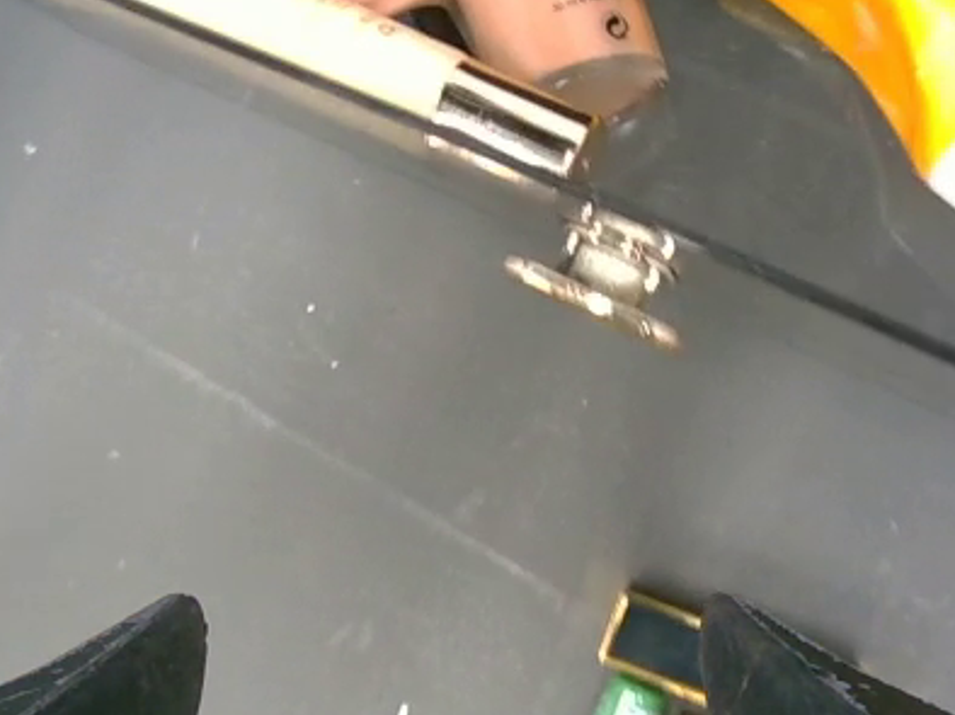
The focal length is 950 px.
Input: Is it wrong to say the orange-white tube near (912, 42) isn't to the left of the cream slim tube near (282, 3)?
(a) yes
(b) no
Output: (b) no
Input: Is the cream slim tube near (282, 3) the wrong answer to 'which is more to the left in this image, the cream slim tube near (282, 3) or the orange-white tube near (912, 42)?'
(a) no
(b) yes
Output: (a) no
